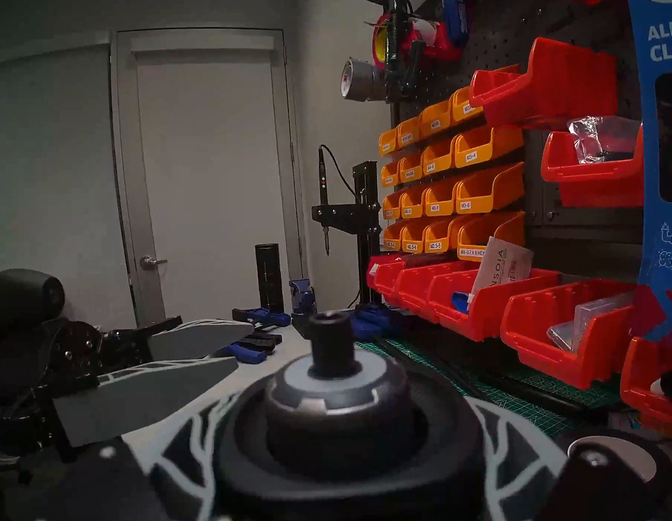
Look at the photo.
Q: What distance is the point at (188, 129) from the camera at?
A: 229.7 cm
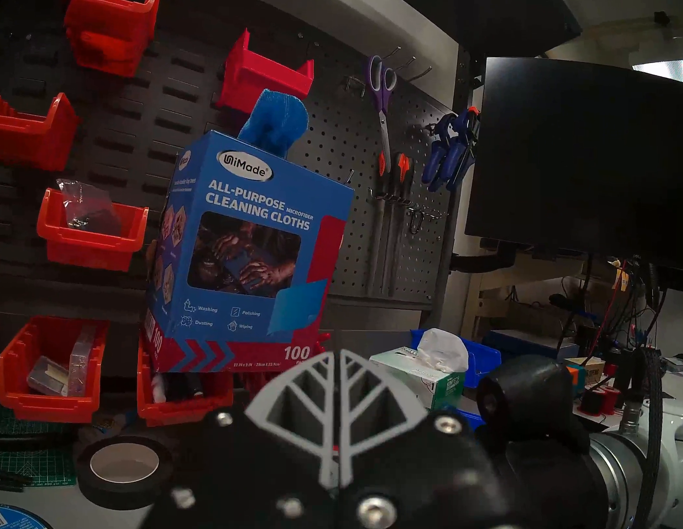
Q: What distance is the point at (310, 37) from the camera at?
A: 56.1 cm
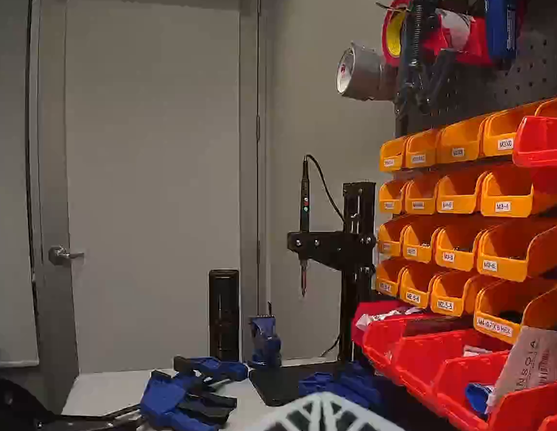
Q: What distance is the point at (199, 400) from the camera at?
A: 70.6 cm
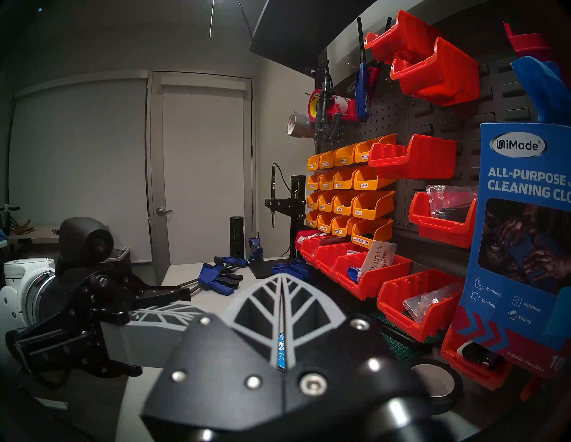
Q: What distance is the point at (150, 130) from the camera at?
A: 206.8 cm
